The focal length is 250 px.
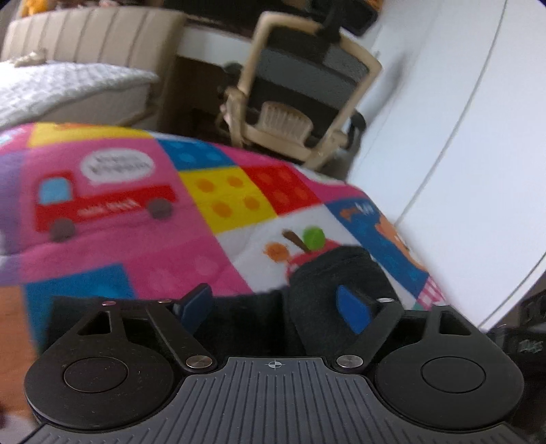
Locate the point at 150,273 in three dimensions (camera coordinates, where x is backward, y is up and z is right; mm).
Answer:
(-187, -38, -97)

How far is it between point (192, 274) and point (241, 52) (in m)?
1.13

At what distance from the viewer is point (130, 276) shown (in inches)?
6.87

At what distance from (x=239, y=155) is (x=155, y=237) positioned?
0.20 metres

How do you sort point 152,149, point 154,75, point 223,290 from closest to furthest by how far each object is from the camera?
1. point 223,290
2. point 152,149
3. point 154,75

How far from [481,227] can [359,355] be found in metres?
0.48

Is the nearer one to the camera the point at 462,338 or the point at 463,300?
the point at 462,338

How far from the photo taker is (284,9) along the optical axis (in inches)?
43.35

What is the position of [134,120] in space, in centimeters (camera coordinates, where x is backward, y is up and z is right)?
(-89.7, 43.8, -57.7)

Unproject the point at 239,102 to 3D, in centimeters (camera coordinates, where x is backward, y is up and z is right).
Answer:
(-86.0, 44.8, -12.4)

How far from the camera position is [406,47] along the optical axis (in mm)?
734

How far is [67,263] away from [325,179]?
0.39 metres

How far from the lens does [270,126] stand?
90.1cm

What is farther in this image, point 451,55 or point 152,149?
point 451,55

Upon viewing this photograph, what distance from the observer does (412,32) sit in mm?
699

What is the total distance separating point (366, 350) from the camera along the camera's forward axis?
0.216 feet

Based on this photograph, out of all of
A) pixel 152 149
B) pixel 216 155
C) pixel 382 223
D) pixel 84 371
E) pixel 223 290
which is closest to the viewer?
pixel 84 371

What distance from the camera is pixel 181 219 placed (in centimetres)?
24.5

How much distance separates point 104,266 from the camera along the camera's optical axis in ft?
0.55

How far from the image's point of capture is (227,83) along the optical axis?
2.840 feet

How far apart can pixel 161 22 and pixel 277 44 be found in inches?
23.40

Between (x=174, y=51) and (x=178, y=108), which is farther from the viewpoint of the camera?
(x=178, y=108)

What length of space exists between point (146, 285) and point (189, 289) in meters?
0.04
